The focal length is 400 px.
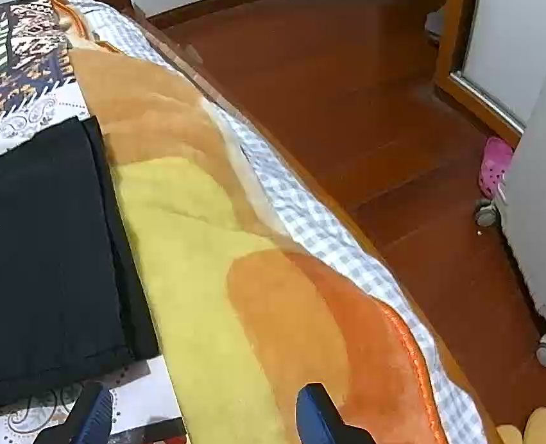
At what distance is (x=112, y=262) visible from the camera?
0.17 metres

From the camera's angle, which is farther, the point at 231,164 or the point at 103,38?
the point at 103,38

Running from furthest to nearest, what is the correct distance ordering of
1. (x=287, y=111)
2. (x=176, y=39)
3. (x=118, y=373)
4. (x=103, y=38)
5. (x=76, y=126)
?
1. (x=176, y=39)
2. (x=287, y=111)
3. (x=103, y=38)
4. (x=76, y=126)
5. (x=118, y=373)

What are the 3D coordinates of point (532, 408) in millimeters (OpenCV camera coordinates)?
(541, 326, 605)

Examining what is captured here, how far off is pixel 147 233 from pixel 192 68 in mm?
483

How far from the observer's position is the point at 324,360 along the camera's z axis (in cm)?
16.3

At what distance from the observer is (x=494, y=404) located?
0.62 meters

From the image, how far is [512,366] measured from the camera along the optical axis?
659mm

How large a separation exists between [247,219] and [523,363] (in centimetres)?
72.7

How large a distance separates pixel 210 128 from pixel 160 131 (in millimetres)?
40

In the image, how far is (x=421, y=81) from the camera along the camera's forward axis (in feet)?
4.02

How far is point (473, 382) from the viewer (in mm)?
649

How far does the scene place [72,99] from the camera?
0.866ft

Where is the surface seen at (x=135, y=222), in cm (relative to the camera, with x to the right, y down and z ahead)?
(-7.2, -0.1, 20.0)

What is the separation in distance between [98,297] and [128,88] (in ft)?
0.65

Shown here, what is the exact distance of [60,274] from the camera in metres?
0.16

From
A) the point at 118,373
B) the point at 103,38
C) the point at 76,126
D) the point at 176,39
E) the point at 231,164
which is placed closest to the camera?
the point at 118,373

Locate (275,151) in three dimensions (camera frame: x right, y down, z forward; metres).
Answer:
(0.004, -0.081, 0.450)

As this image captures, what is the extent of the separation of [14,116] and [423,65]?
1365 millimetres

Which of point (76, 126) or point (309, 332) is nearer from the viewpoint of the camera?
point (309, 332)

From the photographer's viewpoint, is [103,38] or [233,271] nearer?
[233,271]

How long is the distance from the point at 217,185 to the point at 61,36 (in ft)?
1.01

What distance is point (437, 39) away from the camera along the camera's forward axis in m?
1.32
